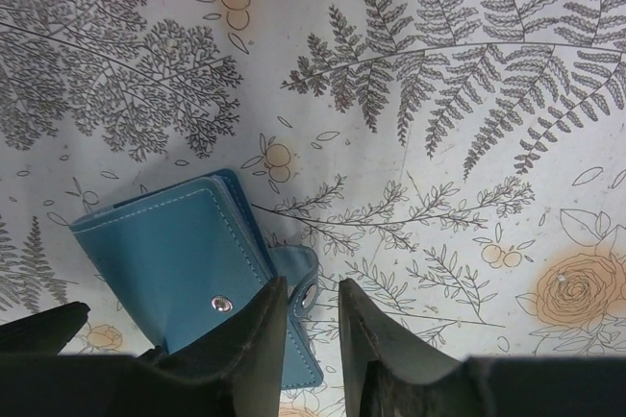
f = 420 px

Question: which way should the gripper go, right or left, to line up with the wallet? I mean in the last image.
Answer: left

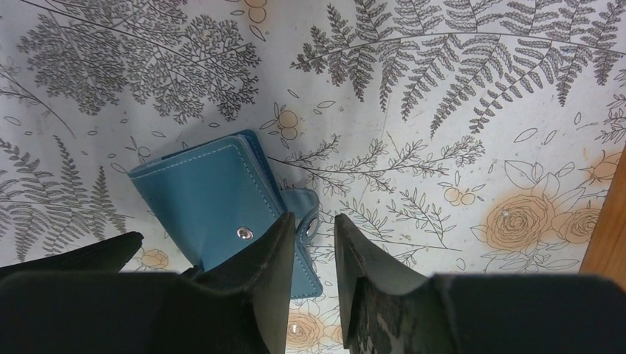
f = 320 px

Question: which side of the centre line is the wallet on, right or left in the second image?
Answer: left

